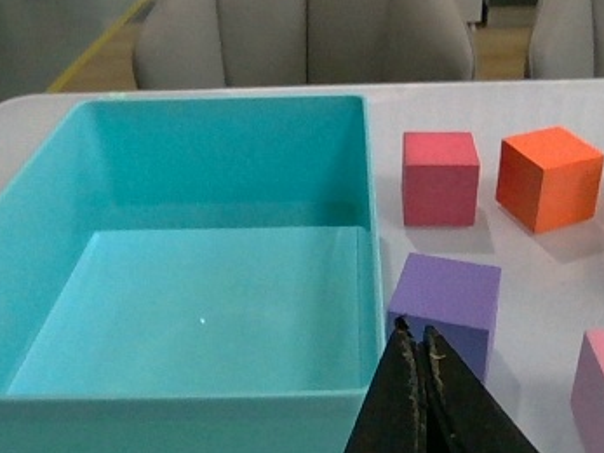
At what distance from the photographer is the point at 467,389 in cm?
8.4

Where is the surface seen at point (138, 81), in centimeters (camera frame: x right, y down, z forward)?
(-23.4, -20.9, 99.4)

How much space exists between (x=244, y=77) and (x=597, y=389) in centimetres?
81.1

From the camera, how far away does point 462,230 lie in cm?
57.2

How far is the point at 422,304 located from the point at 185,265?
8.72 inches

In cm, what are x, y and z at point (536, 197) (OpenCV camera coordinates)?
(18.4, -2.3, 53.7)

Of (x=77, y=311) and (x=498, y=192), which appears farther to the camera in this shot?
(x=498, y=192)

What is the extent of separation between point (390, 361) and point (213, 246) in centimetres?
48.9

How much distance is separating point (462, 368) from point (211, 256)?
48.1cm

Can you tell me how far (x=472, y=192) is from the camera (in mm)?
552

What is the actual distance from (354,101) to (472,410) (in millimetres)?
497

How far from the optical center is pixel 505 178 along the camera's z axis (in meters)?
0.57

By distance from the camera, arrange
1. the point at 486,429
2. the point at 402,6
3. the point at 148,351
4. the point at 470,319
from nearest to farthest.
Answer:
1. the point at 486,429
2. the point at 470,319
3. the point at 148,351
4. the point at 402,6

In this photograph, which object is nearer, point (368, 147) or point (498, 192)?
point (368, 147)

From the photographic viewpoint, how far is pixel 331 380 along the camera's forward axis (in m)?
0.44

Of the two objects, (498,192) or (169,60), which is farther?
(169,60)

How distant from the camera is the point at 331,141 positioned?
581 mm

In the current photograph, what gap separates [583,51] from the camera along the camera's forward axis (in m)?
0.97

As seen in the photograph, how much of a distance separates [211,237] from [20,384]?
188mm

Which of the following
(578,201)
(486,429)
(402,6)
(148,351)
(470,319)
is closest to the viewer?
(486,429)

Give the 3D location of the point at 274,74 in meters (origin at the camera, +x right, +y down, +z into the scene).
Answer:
(-0.043, -0.236, 1.065)

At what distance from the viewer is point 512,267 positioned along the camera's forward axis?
20.80 inches

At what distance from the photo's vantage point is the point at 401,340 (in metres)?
0.09
